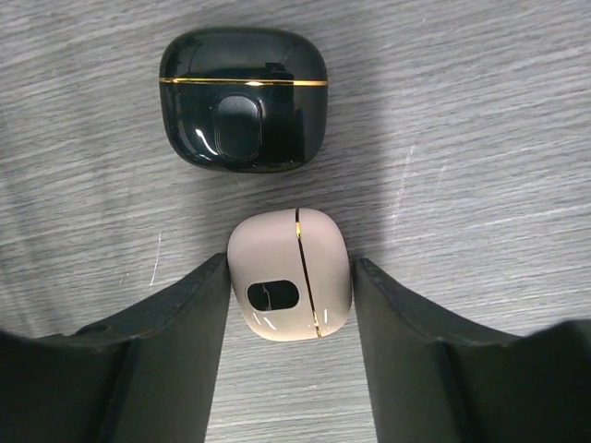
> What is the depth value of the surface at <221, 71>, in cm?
Along the camera's viewing axis, the surface at <221, 71> is 10.5 cm out.
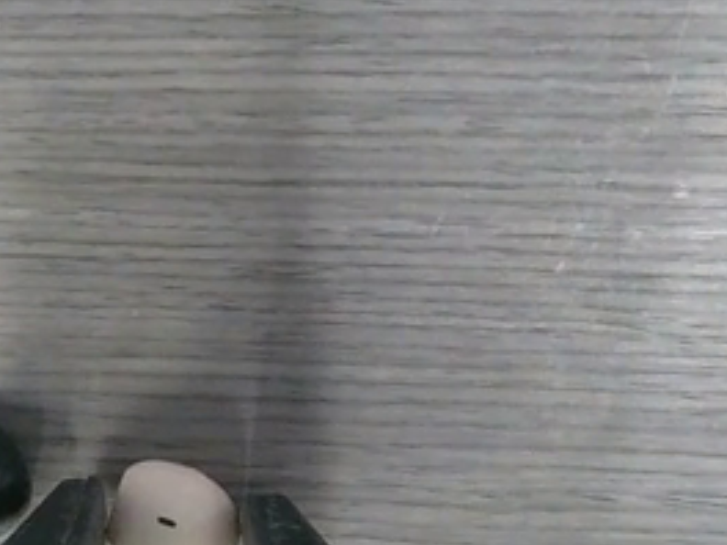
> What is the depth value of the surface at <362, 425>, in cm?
Along the camera's viewing axis, the surface at <362, 425> is 14.5 cm out.
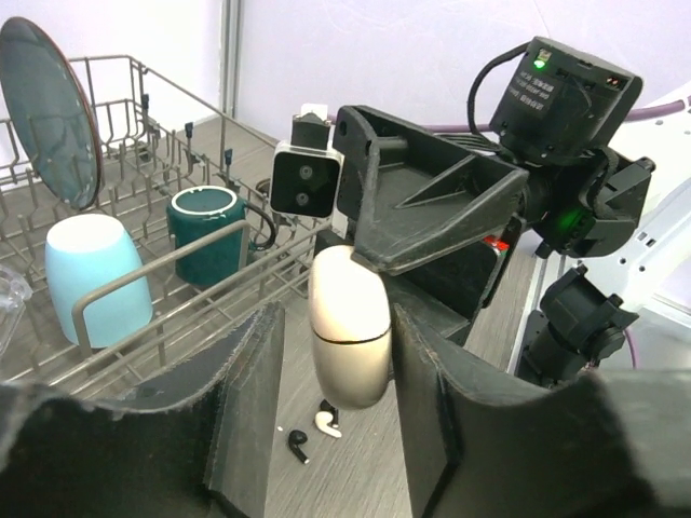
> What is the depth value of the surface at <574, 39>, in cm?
Along the camera's viewing axis, the surface at <574, 39> is 58.8 cm out.
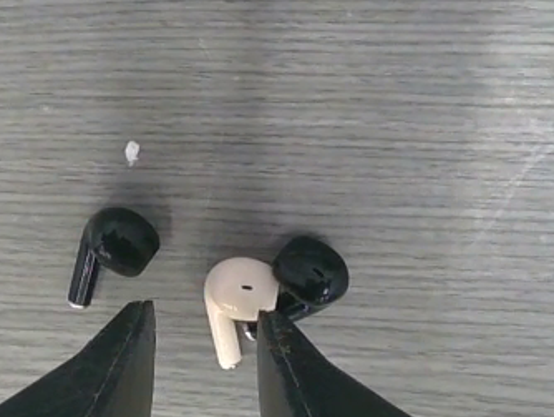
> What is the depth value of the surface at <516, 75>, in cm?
Along the camera's viewing axis, the surface at <516, 75> is 14.9 cm out.
